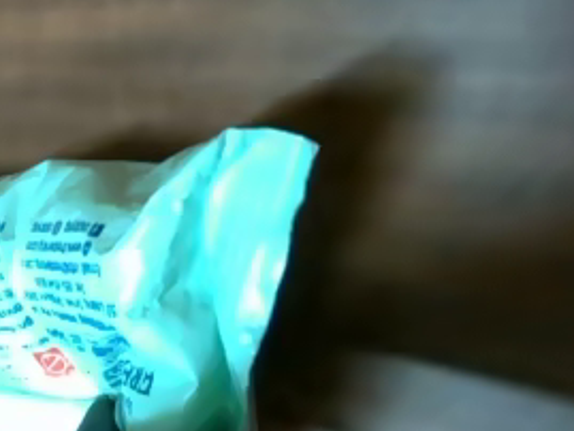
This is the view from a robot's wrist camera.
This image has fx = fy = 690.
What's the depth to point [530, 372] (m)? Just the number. 0.097
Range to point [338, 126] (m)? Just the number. 0.096
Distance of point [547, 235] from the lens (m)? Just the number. 0.090
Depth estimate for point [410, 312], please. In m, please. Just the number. 0.101
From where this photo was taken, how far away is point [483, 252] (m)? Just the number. 0.094
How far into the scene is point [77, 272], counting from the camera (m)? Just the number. 0.088
